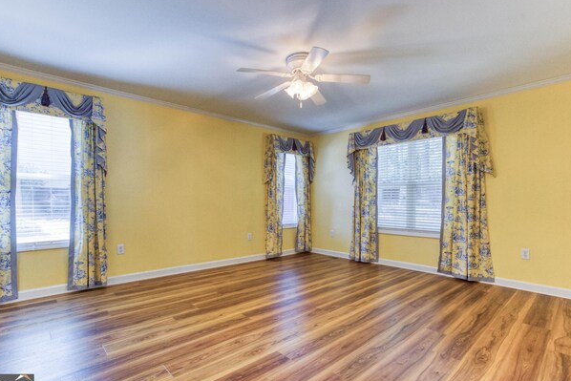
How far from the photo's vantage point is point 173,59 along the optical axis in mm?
2688

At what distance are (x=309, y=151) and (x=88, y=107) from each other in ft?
12.1

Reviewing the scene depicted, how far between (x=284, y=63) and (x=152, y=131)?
2.15m

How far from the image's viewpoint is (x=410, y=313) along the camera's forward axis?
2.68 m

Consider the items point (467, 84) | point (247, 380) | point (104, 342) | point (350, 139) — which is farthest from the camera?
point (350, 139)

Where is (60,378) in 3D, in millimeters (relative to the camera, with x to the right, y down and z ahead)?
(-1358, 1135, 1642)

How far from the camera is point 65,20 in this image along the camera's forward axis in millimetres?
2072

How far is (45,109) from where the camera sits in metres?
2.92

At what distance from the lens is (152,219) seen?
12.4ft

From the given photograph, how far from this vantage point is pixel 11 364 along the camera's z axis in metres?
1.77

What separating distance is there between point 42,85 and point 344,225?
4.72 meters

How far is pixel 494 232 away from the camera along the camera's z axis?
143 inches

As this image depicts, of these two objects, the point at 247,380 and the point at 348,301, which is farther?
the point at 348,301

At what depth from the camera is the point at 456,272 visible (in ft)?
12.4

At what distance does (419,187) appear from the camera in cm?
432

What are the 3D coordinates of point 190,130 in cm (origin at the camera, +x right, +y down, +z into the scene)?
(-145, -91, 418)

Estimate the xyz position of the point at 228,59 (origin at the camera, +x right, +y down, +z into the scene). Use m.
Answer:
(-0.55, -1.26, 2.67)

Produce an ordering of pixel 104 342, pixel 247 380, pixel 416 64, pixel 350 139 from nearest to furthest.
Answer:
1. pixel 247 380
2. pixel 104 342
3. pixel 416 64
4. pixel 350 139

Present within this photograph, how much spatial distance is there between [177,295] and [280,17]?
292 cm

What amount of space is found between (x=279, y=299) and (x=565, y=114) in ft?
12.4

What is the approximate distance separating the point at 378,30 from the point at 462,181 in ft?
8.23

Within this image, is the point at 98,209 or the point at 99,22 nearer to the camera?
the point at 99,22
